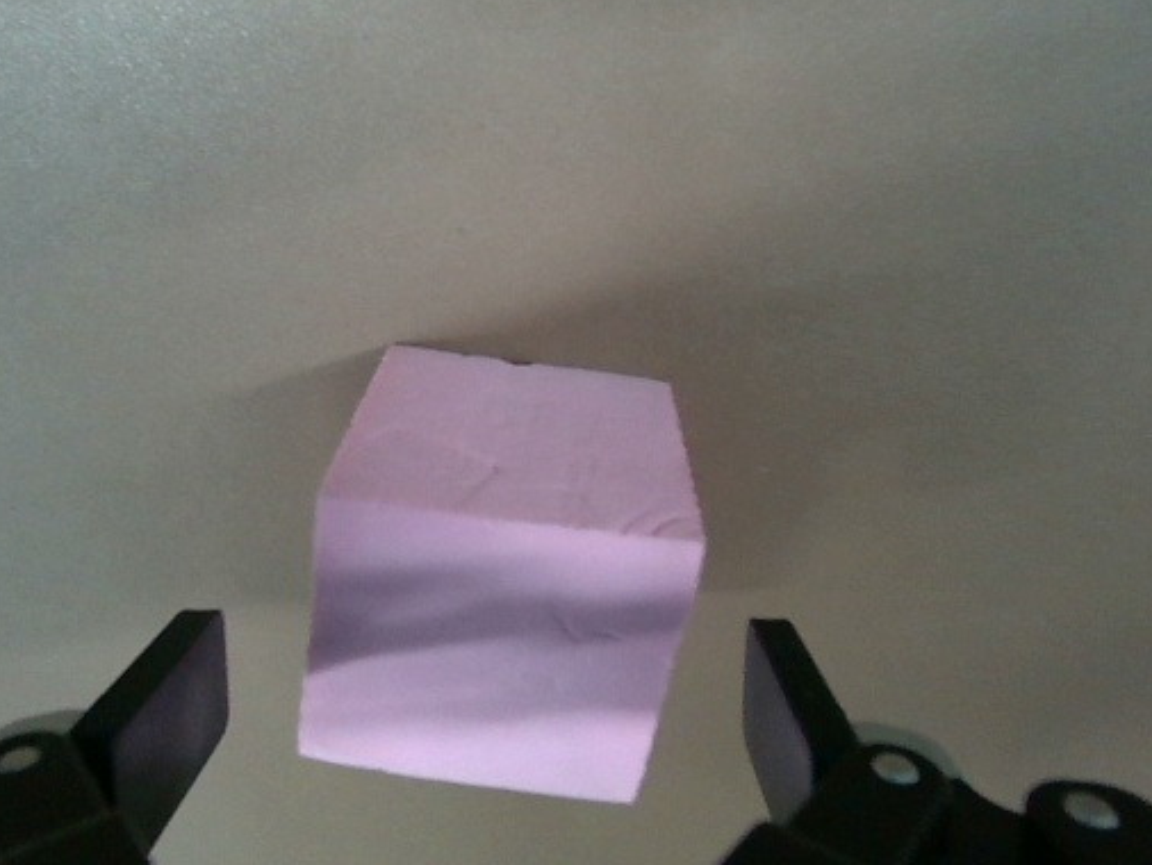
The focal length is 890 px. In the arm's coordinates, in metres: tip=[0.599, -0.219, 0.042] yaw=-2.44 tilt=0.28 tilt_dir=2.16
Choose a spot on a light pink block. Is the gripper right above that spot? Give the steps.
Light pink block: pixel (504, 570)
Where the gripper would land: (486, 662)
Error right in the image: about 0.005 m
Error up in the image: about 0.029 m
Image right, in the arm's axes = (cos(yaw), sin(yaw)) = (cos(-2.44), sin(-2.44)) = (-0.764, -0.645)
Image up, in the arm's axes = (-sin(yaw), cos(yaw)) = (0.645, -0.764)
Move = error right * image right + error up * image up = 0.005 * (-0.764, -0.645) + 0.029 * (0.645, -0.764) = (0.015, -0.025) m
Target = tip + move = (0.599, -0.219) + (0.015, -0.025) = (0.614, -0.244) m
Distance to move = sqrt(0.015^2 + (-0.025)^2) = 0.029 m
Lined up (within 0.02 m)? 0.029 >= 0.02, so no
